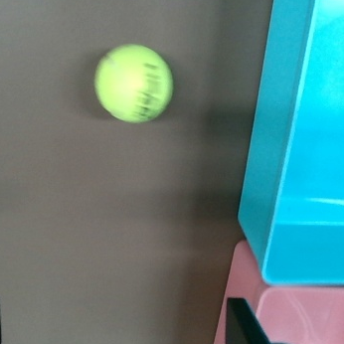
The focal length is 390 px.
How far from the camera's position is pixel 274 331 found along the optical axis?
51.0 centimetres

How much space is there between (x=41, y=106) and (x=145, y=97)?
0.114m

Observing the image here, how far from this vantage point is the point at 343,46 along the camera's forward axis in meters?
0.397

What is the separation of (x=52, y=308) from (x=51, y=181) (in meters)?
0.163

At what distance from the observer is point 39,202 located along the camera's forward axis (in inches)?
15.72

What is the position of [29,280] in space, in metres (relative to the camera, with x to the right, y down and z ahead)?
(-0.163, 0.124, 0.430)

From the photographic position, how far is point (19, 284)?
16.92 inches

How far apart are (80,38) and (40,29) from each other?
0.038 meters

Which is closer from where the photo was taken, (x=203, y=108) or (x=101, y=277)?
(x=203, y=108)

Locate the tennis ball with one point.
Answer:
(133, 82)

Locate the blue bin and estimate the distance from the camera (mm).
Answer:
[268, 124], 359 mm

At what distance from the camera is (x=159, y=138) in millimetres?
397

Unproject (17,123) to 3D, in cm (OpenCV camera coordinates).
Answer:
(-15.2, -4.8, 36.8)

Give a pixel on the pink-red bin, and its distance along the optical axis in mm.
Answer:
(338, 323), 522 mm

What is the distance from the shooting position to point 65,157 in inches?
15.25

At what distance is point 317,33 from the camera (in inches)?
15.27

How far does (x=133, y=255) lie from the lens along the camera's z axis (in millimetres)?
440

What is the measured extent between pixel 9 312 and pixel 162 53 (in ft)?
1.123

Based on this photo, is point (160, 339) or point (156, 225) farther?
point (160, 339)

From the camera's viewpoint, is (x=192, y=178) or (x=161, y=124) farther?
(x=192, y=178)
